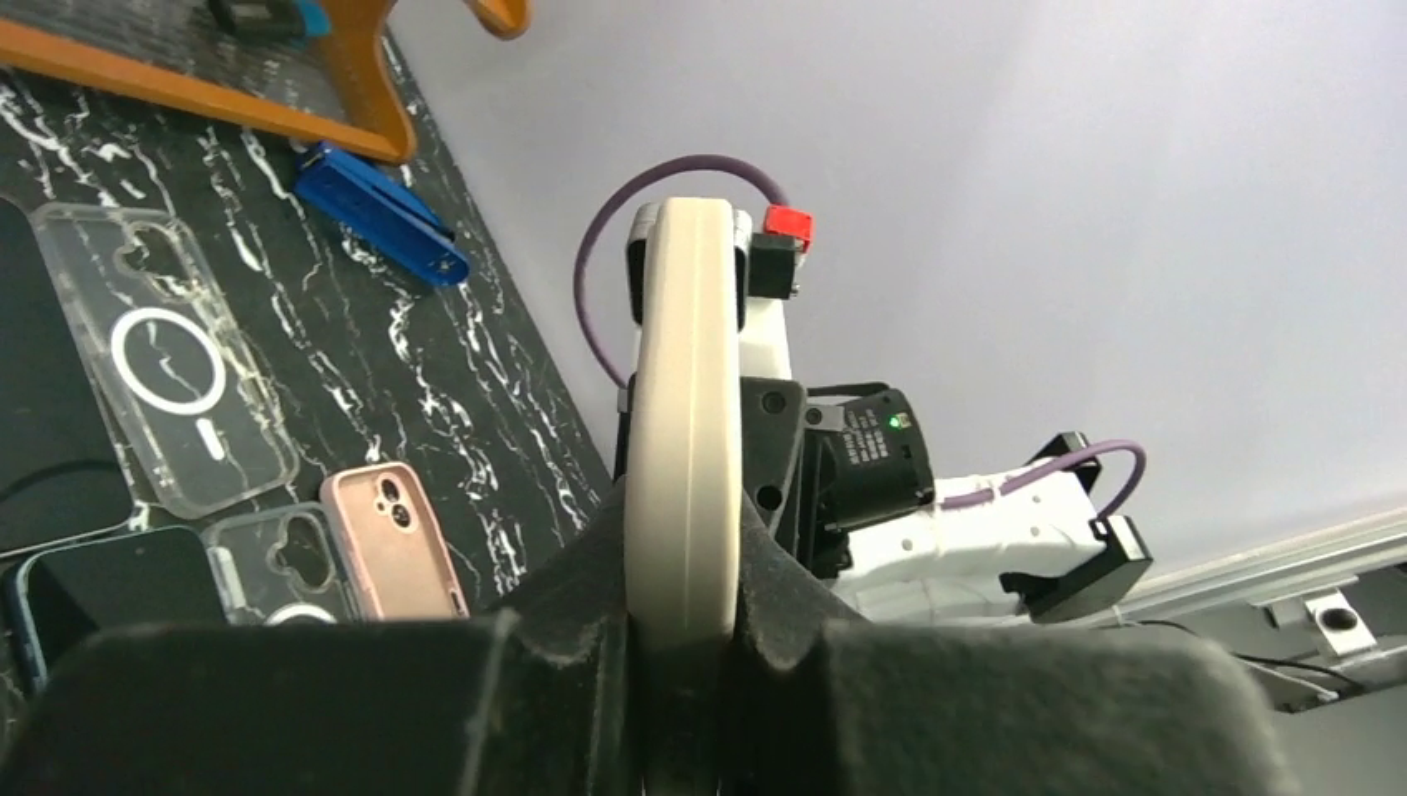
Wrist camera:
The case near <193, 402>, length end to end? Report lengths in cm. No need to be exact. 15 centimetres
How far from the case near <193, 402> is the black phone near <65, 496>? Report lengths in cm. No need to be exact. 8 centimetres
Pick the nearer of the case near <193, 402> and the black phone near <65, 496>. the black phone
